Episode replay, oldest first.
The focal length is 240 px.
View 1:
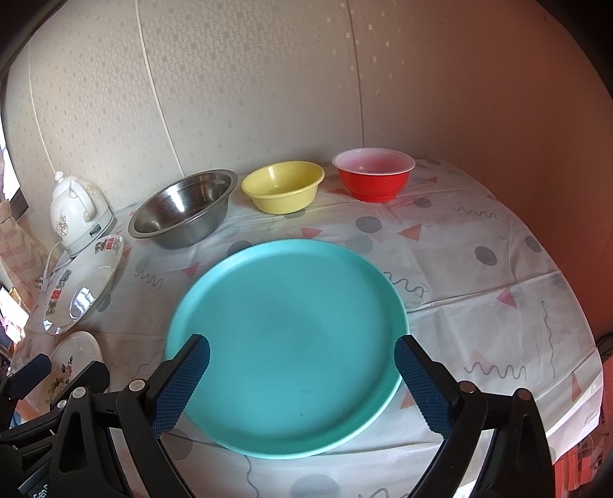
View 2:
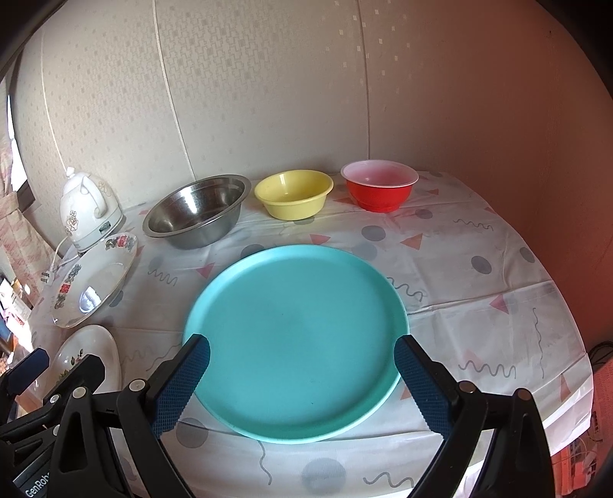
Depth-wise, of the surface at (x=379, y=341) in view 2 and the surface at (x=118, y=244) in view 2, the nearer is the surface at (x=379, y=341) in view 2.
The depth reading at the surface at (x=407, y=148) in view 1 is 44.7 centimeters.
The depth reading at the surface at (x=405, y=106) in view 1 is 37.7 centimeters.
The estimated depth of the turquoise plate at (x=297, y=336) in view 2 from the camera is 20.1 centimeters.
